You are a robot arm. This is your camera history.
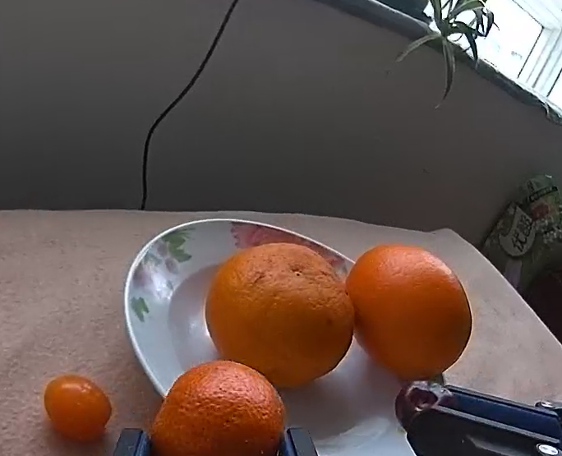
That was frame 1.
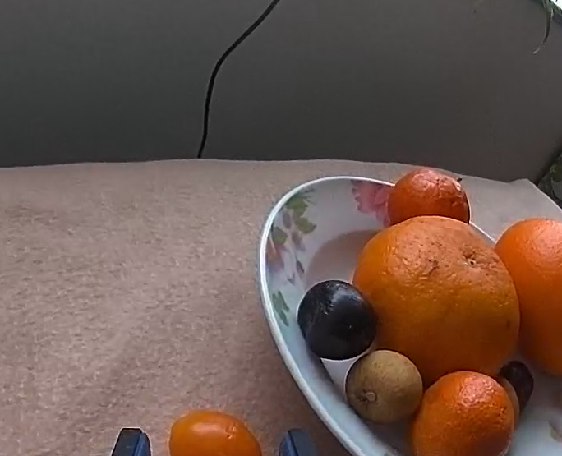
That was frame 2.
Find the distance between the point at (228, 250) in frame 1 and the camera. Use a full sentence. The z-distance from the camera to the point at (228, 250) in frame 1 is 29.8 cm.
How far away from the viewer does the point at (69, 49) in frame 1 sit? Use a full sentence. The estimated depth of the point at (69, 49) in frame 1 from the camera is 37.3 cm.
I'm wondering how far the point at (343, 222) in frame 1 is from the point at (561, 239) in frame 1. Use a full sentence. The segment joining the point at (561, 239) in frame 1 and the point at (343, 222) in frame 1 has a length of 58.8 cm.
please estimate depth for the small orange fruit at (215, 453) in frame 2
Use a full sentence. The z-distance from the camera to the small orange fruit at (215, 453) in frame 2 is 13.0 cm.
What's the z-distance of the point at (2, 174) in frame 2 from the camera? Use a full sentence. The scene depth at the point at (2, 174) in frame 2 is 20.8 cm.
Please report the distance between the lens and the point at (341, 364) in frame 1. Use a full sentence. The point at (341, 364) in frame 1 appears at a camera distance of 27.8 cm.
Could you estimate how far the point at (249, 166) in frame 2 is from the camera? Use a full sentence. The estimated depth of the point at (249, 166) in frame 2 from the camera is 29.2 cm.
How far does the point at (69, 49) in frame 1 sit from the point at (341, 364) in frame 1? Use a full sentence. Between the point at (341, 364) in frame 1 and the point at (69, 49) in frame 1, the distance is 32.0 cm.
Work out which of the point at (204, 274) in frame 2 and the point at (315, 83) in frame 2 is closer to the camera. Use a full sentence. Between the point at (204, 274) in frame 2 and the point at (315, 83) in frame 2, the one that comes first in depth is the point at (204, 274) in frame 2.
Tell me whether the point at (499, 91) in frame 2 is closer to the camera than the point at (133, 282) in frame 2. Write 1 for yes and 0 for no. 0
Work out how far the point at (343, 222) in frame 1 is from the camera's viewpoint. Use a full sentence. The distance from the camera to the point at (343, 222) in frame 1 is 44.9 cm.
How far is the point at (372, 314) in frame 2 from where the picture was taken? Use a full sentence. The distance between the lens and the point at (372, 314) in frame 2 is 17.0 cm.
